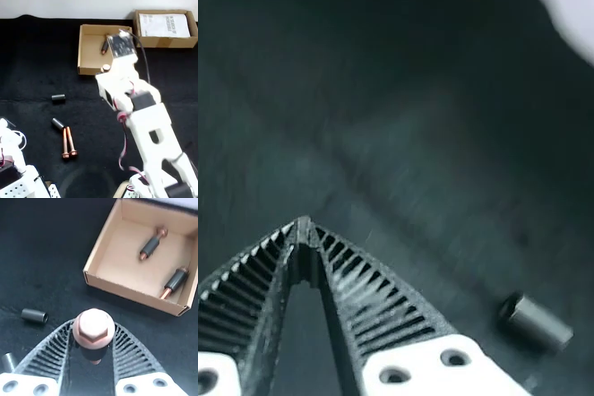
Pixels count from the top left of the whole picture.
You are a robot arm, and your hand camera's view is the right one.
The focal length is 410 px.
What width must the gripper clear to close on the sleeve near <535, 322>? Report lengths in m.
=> 0.020m
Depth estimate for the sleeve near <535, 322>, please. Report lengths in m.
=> 0.222m
